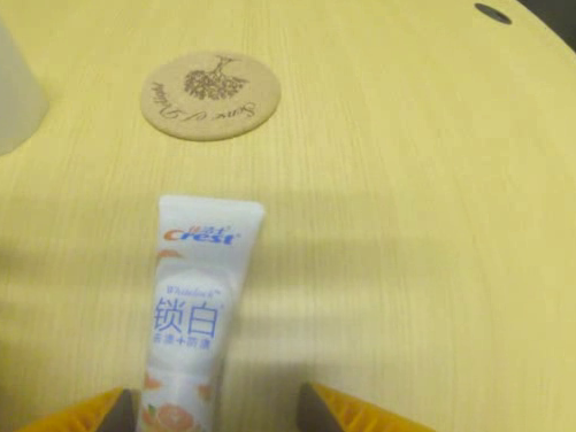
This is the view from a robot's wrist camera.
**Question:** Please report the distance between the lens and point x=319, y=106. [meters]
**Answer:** about 0.248 meters

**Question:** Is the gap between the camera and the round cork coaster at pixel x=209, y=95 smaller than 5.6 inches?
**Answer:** no

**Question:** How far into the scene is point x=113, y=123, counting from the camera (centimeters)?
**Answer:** about 23.0 centimeters

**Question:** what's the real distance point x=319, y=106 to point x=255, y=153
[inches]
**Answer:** about 2.5 inches

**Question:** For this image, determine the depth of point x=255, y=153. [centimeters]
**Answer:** about 22.3 centimeters

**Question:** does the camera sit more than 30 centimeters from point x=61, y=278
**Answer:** no

